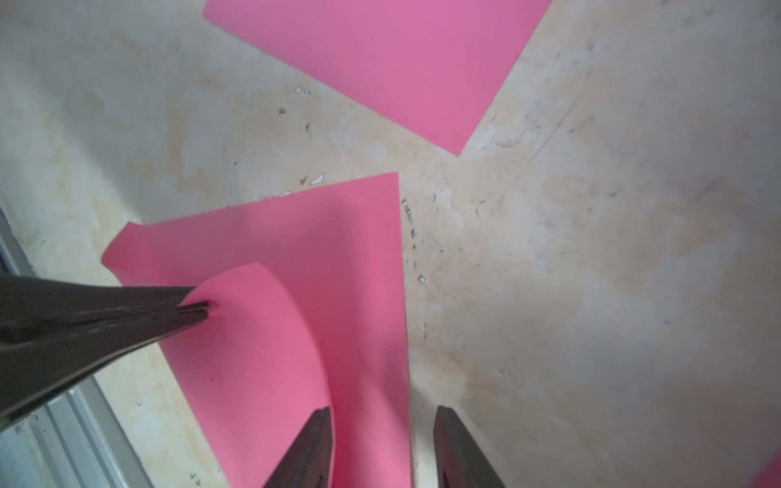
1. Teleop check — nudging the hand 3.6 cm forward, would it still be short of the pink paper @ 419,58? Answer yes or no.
Yes
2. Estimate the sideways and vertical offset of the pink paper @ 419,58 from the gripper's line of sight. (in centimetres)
Right 1.3 cm; up 10.7 cm
